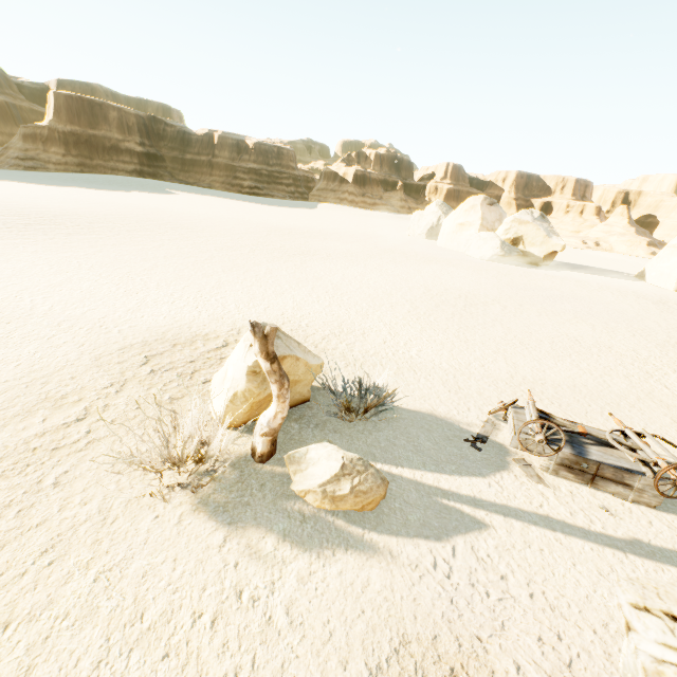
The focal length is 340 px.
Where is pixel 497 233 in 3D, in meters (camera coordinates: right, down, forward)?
(15.46, -10.22, 32.88)

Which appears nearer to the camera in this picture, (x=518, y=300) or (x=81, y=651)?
(x=81, y=651)

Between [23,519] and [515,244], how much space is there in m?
36.8

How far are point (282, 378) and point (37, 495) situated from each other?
3.52 meters

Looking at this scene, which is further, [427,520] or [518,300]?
[518,300]

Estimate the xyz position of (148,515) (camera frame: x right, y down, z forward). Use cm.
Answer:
(-246, 230, 439)

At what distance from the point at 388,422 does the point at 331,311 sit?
258 inches

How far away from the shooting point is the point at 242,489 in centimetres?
494

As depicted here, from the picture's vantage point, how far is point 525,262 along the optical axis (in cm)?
3238

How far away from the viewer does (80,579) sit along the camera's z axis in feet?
11.9

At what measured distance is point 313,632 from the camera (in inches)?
136

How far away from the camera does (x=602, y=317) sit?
663 inches

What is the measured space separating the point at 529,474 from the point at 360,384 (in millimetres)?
3432

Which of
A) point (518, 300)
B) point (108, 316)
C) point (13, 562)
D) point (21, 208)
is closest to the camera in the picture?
point (13, 562)

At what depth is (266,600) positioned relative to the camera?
3664 millimetres

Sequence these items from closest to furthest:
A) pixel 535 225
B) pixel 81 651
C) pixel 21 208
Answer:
pixel 81 651
pixel 21 208
pixel 535 225

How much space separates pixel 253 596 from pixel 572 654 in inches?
135

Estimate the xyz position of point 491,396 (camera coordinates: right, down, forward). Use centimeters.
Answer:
(376, 142, 832)

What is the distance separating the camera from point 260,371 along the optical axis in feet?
19.0

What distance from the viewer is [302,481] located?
4773mm

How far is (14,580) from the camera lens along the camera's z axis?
355cm

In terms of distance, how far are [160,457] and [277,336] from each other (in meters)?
2.68

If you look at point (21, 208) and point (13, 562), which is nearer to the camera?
point (13, 562)
